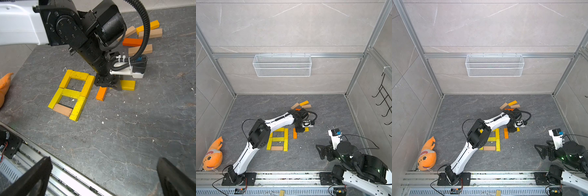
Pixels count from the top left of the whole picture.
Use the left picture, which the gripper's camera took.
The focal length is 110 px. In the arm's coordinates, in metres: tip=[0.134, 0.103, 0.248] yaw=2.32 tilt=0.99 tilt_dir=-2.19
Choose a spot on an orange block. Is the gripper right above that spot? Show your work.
Orange block: at (101, 93)
Going straight down, the gripper lands at: (131, 162)
Error right in the image: about -0.087 m
Error up in the image: about 0.208 m
Image right, in the arm's axes = (cos(yaw), sin(yaw)) = (cos(2.32), sin(2.32)) = (-0.681, 0.732)
Image up, in the arm's axes = (-sin(yaw), cos(yaw)) = (-0.732, -0.681)
Move = error right * image right + error up * image up = -0.087 * (-0.681, 0.732) + 0.208 * (-0.732, -0.681) = (-0.093, -0.205) m
Goal = tip + move = (0.134, 0.103) + (-0.093, -0.205) = (0.041, -0.102) m
Distance to move = sqrt((-0.093)^2 + (-0.205)^2) = 0.225 m
Lined up (within 0.02 m)? 0.225 >= 0.02, so no
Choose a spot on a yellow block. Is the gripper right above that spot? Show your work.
Yellow block: at (127, 85)
Going straight down, the gripper lands at: (131, 162)
Error right in the image: about 0.010 m (measured parallel to the ground, though from here the point appears left of the landing spot)
Error up in the image: about 0.220 m
Image right, in the arm's axes = (cos(yaw), sin(yaw)) = (cos(2.32), sin(2.32)) = (-0.681, 0.732)
Image up, in the arm's axes = (-sin(yaw), cos(yaw)) = (-0.732, -0.681)
Move = error right * image right + error up * image up = 0.010 * (-0.681, 0.732) + 0.220 * (-0.732, -0.681) = (-0.168, -0.143) m
Goal = tip + move = (0.134, 0.103) + (-0.168, -0.143) = (-0.034, -0.040) m
Distance to move = sqrt((-0.168)^2 + (-0.143)^2) = 0.221 m
Lined up (within 0.02 m)? 0.221 >= 0.02, so no
